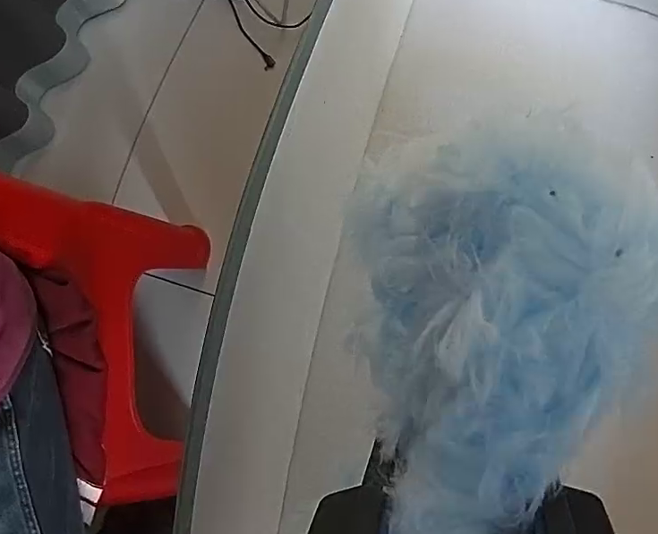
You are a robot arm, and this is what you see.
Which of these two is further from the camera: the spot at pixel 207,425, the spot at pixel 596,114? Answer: The spot at pixel 596,114
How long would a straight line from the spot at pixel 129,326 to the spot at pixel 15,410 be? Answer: 0.187 metres
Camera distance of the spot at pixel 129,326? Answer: 0.581 metres
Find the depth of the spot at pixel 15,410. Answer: 0.410 metres
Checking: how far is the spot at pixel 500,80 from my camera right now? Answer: 0.220 metres
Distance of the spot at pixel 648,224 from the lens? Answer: 0.085 metres
